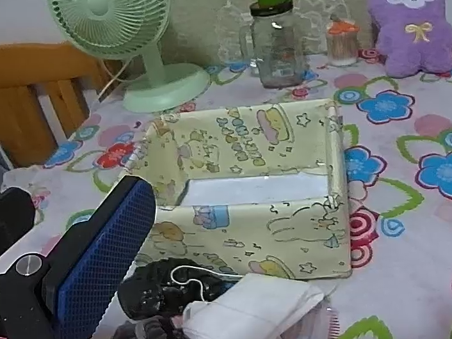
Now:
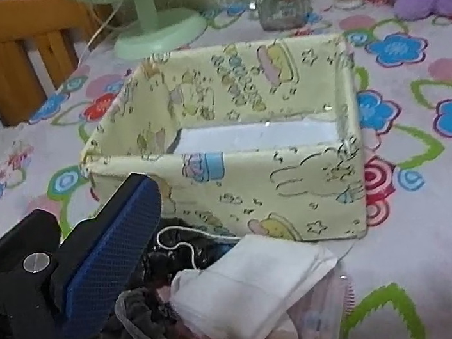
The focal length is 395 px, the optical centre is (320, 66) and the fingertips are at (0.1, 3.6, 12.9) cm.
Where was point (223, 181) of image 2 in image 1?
[227, 229]
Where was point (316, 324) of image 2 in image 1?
out of view
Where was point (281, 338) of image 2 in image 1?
out of view
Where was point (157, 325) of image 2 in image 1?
out of view
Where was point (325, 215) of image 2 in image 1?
[315, 258]
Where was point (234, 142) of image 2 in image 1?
[236, 193]
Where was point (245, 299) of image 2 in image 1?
[245, 324]
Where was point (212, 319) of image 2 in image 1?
out of view
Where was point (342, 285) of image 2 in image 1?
[328, 316]
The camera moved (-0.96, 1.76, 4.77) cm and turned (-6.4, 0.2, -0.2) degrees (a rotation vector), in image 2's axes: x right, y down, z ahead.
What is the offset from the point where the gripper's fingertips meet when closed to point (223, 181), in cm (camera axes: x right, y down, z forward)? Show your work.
Same point in image 1: (227, 229)
Lens distortion: too large to triangulate
Estimated depth: about 23.5 cm
Right of the camera: about -6.1 cm
Down from the camera: about 7.2 cm
Offset = (right, down, depth) - fingertips = (-6.1, 7.2, 23.5) - (0.1, 3.6, 12.9) = (-6.2, 3.6, 10.6) cm
If I closed now, would that point be between the fingertips? no
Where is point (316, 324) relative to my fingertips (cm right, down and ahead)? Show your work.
Same point in image 1: out of view, so can't triangulate
Estimated depth: about 19.7 cm
Right of the camera: about -0.3 cm
Down from the camera: about 15.2 cm
Offset = (right, down, depth) - fingertips = (-0.3, 15.2, 19.7) - (0.1, 3.6, 12.9) = (-0.4, 11.6, 6.8) cm
If I closed now, would that point be between the fingertips? no
